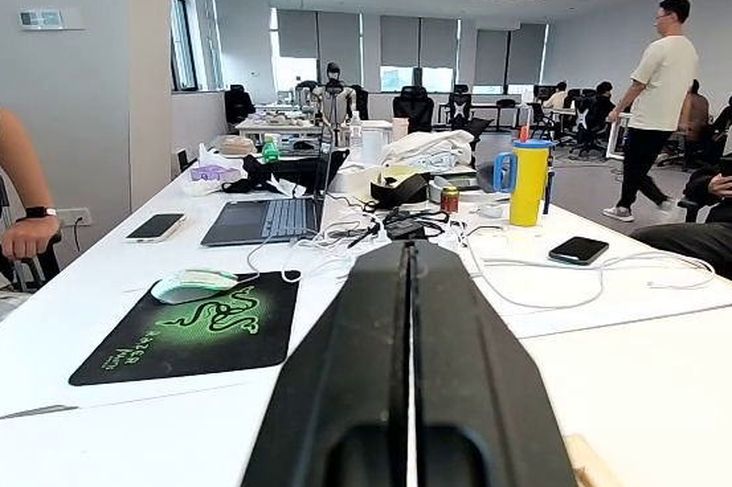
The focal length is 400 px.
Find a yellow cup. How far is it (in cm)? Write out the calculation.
Position in the image: (527, 159)
Endpoints: (513, 223), (524, 142)
Span in pixels = √((524 − 513)² + (223 − 142)²) = 82 px
Physical span ≈ 20.1 cm
Depth = focal length × physical span / span in pixels = 400 × 20.1 / 82 = 98.0 cm
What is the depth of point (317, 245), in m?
0.871
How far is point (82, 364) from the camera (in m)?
0.489
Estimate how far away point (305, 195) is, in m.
1.249
